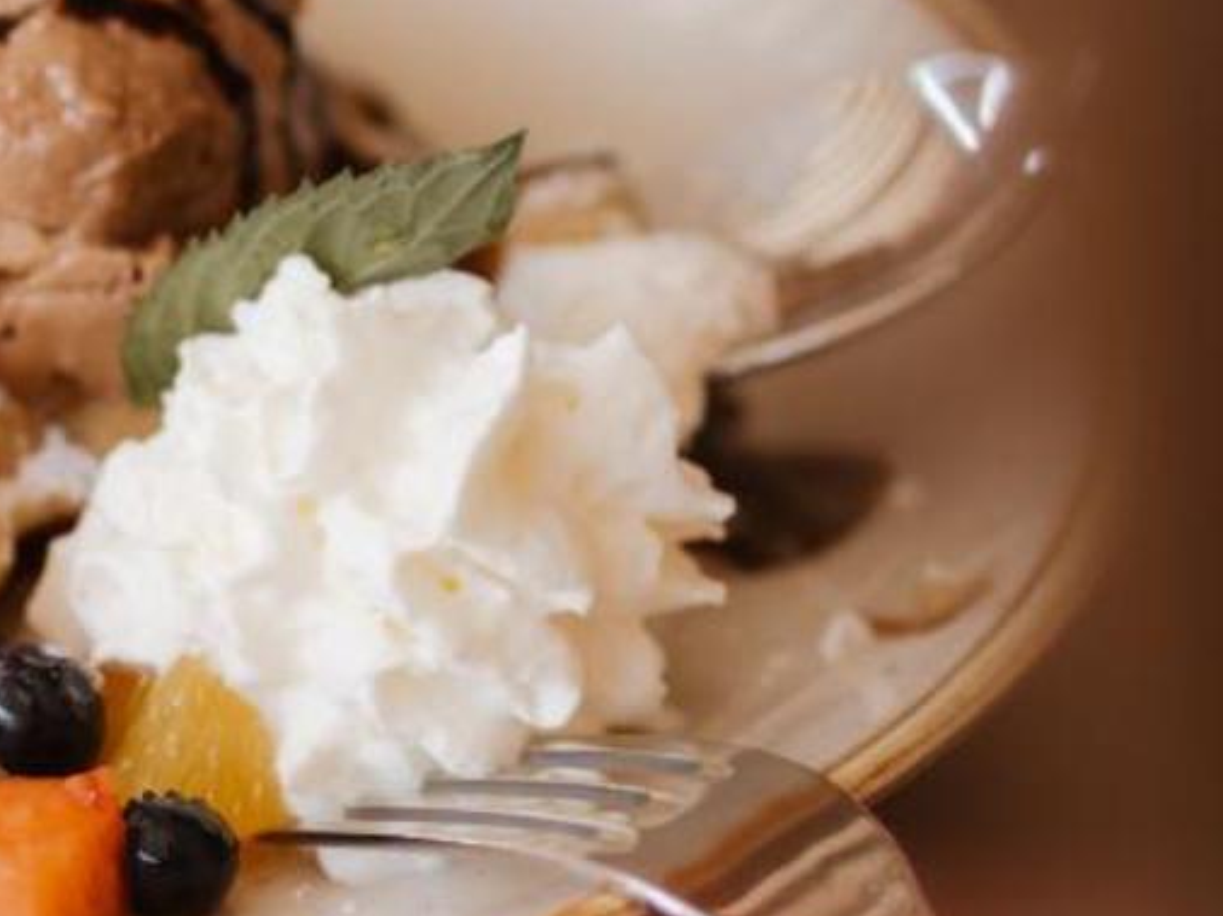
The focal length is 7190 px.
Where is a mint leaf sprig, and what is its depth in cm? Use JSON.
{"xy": [334, 242], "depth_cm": 60.4}
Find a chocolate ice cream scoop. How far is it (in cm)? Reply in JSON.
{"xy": [39, 93], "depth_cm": 62.7}
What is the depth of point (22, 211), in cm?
62.8
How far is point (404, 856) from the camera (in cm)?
58.1
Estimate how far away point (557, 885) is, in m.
0.570
